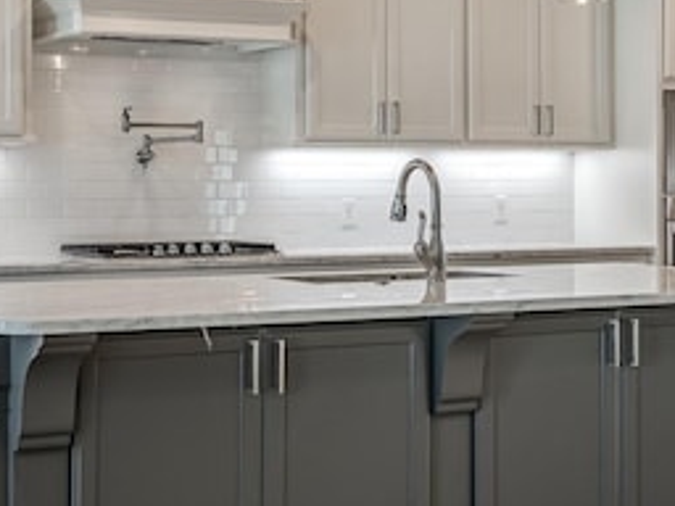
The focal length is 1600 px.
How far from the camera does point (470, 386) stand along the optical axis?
4246mm

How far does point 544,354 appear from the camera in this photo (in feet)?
14.4

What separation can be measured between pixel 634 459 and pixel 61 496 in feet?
5.44

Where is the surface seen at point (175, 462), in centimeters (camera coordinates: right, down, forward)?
(-39, 51, 393)

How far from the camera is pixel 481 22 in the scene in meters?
7.08

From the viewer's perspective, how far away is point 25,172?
6.51 m

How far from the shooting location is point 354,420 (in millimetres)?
4138

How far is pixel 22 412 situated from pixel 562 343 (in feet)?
4.97

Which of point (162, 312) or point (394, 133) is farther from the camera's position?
point (394, 133)

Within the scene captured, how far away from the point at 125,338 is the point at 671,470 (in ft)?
5.64

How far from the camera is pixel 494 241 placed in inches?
296

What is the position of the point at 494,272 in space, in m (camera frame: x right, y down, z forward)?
(0.50, 0.06, 5.11)

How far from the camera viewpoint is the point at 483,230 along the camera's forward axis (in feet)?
24.6

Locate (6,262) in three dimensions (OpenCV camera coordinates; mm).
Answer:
(-1219, 31, 6006)

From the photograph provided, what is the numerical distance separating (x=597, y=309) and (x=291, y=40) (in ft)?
7.80

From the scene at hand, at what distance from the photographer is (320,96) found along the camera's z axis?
22.1ft

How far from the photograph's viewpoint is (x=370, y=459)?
417cm

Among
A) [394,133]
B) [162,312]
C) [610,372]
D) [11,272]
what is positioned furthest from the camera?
[394,133]

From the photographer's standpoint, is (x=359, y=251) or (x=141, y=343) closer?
(x=141, y=343)

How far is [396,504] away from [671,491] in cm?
91

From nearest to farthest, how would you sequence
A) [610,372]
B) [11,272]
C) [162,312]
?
[162,312] < [610,372] < [11,272]

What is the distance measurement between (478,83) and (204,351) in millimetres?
3452
